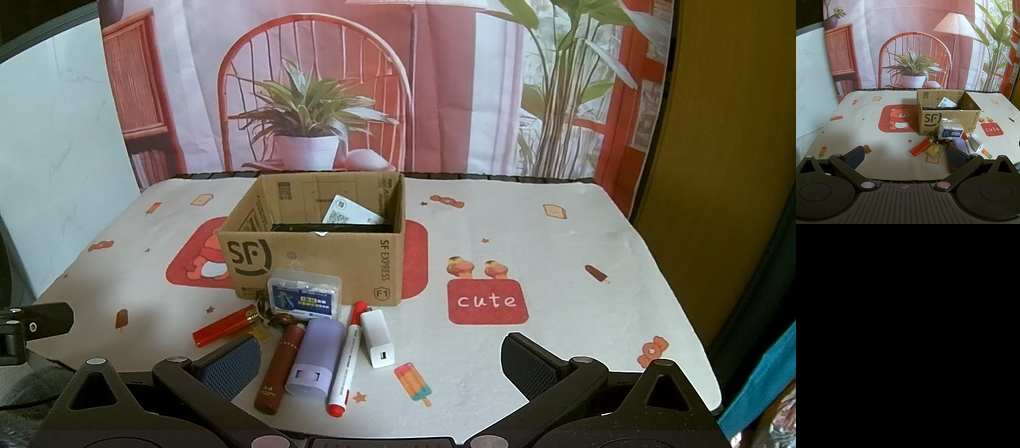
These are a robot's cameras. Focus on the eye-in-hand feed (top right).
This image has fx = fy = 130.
- What depth would a depth sensor at the camera report for the keychain clutter at 934,139?
A: 39.7 cm
B: 68.7 cm
C: 118.8 cm
- A
- What depth would a depth sensor at the camera report for the lighter at 922,146?
A: 75.3 cm
B: 9.5 cm
C: 18.9 cm
D: 37.7 cm
- D
- What depth would a depth sensor at the camera report for point 1014,108?
A: 55.4 cm
B: 35.8 cm
- A
- What depth would a depth sensor at the camera report for point 876,76?
A: 39.1 cm
B: 71.9 cm
- B
- What depth would a depth sensor at the camera report for point 867,35?
A: 22.9 cm
B: 57.1 cm
C: 90.1 cm
D: 36.2 cm
- B
